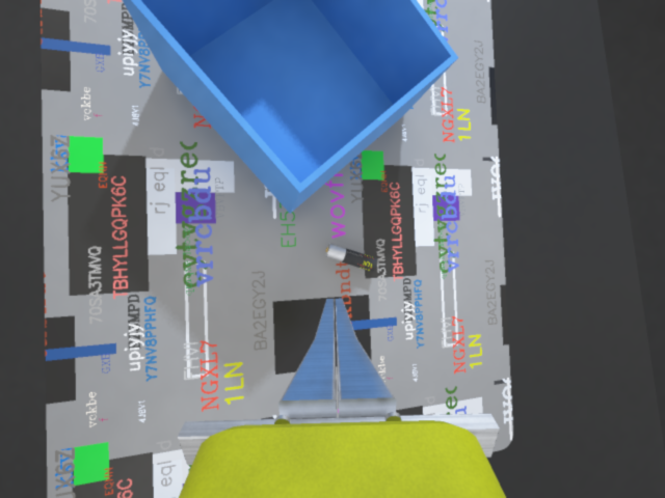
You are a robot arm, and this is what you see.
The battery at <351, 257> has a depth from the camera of 10.5in.
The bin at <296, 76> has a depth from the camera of 10.7in.
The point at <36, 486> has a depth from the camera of 8.7in.
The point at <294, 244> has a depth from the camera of 10.6in.
